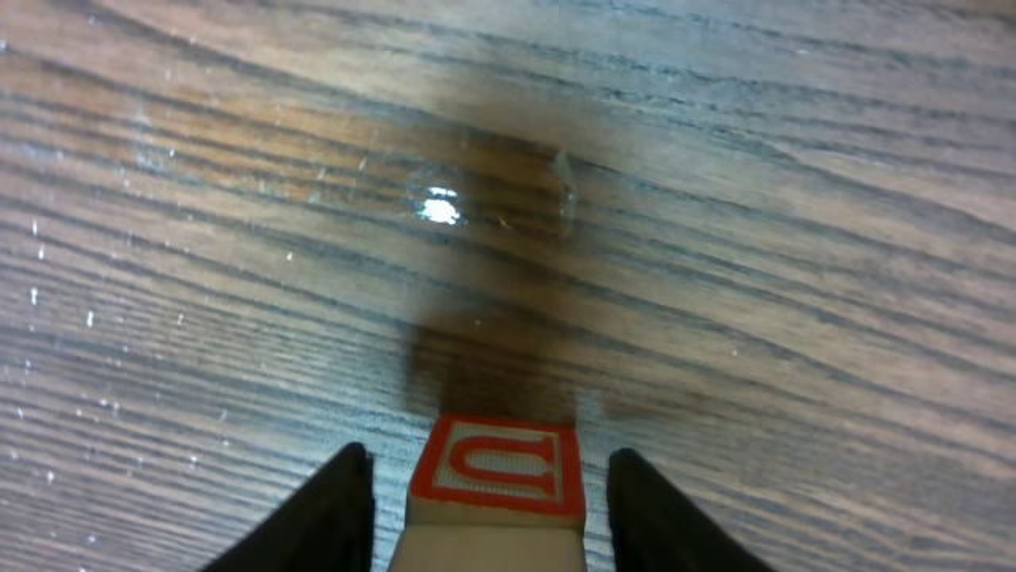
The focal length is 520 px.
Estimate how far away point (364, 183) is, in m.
0.103
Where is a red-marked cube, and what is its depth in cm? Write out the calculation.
Pixel: (499, 469)
Edges: (416, 469), (579, 474)
Span in pixels = √((579 - 416)² + (474 - 469)²) = 163 px
Physical span ≈ 2.9 cm
Distance = focal length × physical span / span in pixels = 520 × 2.9 / 163 = 9.3 cm
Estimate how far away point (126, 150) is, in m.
0.104
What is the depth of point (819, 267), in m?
0.101
